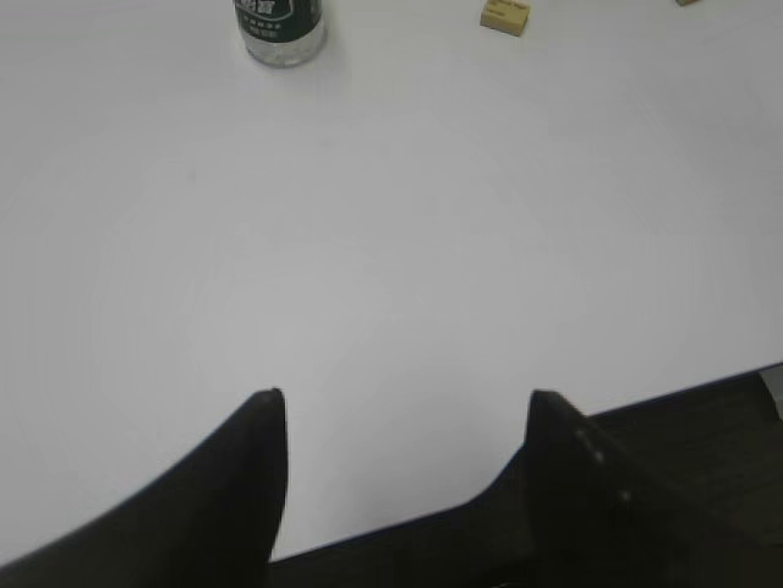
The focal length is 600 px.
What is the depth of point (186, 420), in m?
0.317
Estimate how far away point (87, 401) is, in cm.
32.1
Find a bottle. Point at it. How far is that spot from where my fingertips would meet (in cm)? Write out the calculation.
Where the fingertips would meet: at (405, 449), depth: about 12.0 cm
Bottle: at (284, 31), depth: about 39.7 cm
Forward = object depth - fingertip depth = 39.7 - 12.0 = 27.7 cm
Right of the fingertips: about -7.3 cm
Down from the fingertips: about -19.3 cm
Distance = sqrt(forward^2 + right^2 + down^2) = sqrt(27.7^2 + (-7.3)^2 + (-19.3)^2) = 34.5 cm
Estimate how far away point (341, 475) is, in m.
0.307
